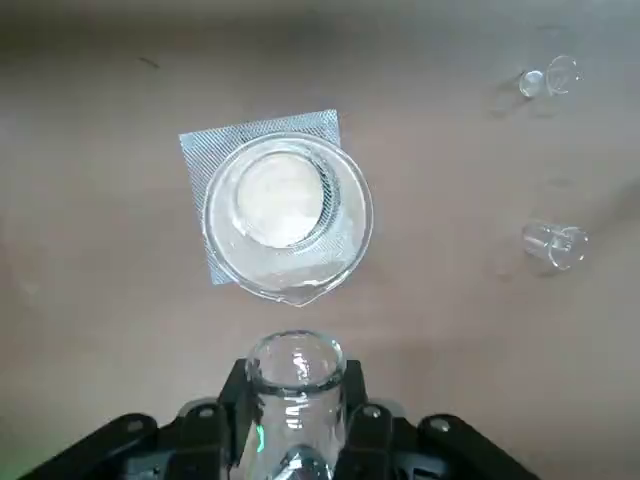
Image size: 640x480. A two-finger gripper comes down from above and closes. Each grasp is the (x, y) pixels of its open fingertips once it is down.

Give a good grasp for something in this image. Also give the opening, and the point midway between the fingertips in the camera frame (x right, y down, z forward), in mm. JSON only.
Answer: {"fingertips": [[197, 198], [235, 268]], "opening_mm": 64, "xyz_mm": [-84, -6, 312]}

